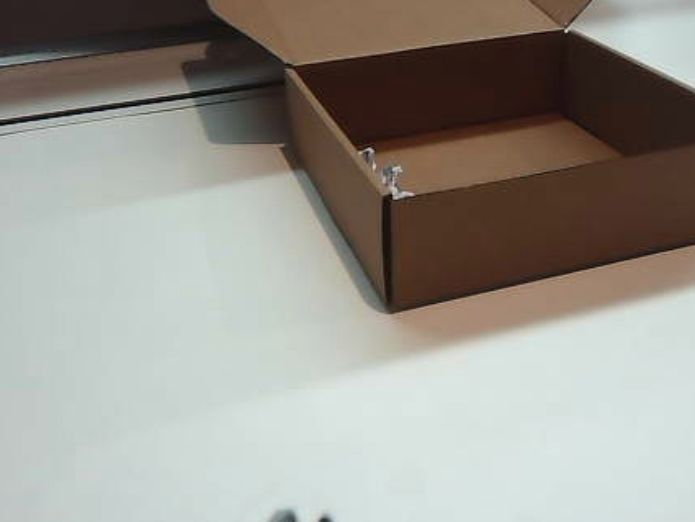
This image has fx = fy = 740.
[INFO] depth reading for the spot at (172,293): 37.6 centimetres.
[INFO] depth reading for the spot at (97,383): 32.5 centimetres.
[INFO] depth reading for the spot at (20,9): 64.5 centimetres.
[INFO] depth reading for the spot at (514,234): 34.9 centimetres.
[INFO] depth reading for the spot at (533,185): 33.6 centimetres.
[INFO] depth reading for the spot at (527,12): 53.5 centimetres.
[INFO] viewer distance to the spot at (674,480): 26.7 centimetres.
